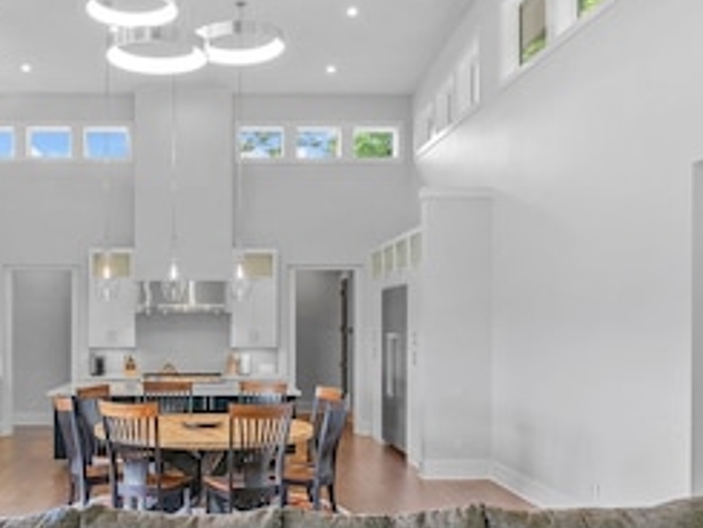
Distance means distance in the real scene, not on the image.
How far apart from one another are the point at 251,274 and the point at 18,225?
3.12 m

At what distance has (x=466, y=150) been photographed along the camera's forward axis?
9307 mm

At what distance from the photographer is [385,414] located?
10.2 m

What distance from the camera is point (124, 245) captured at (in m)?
11.0

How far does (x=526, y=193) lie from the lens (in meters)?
7.57

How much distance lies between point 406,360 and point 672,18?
4.63 metres

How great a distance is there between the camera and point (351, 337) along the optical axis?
1181 cm

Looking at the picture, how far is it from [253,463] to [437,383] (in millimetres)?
3730

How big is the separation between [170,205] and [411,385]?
4052 mm

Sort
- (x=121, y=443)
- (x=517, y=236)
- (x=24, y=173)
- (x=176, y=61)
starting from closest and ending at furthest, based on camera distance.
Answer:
(x=121, y=443) < (x=176, y=61) < (x=517, y=236) < (x=24, y=173)

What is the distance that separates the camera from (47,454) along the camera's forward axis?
349 inches

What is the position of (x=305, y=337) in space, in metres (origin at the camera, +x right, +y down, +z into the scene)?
(-0.73, 1.11, 12.94)

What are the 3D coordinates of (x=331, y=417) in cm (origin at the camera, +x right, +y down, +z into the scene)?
(-13, 89, 496)

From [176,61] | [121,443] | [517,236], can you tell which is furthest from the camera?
[517,236]

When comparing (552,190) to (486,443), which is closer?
(552,190)

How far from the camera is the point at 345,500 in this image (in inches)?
270

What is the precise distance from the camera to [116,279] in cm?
1057

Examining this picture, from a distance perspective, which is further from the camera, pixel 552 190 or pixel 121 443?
pixel 552 190

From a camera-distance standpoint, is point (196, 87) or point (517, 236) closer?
point (517, 236)

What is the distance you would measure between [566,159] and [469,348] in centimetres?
230

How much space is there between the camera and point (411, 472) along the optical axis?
846 centimetres

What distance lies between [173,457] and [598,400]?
112 inches

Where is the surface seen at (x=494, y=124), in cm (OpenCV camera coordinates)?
(121, -123, 842)
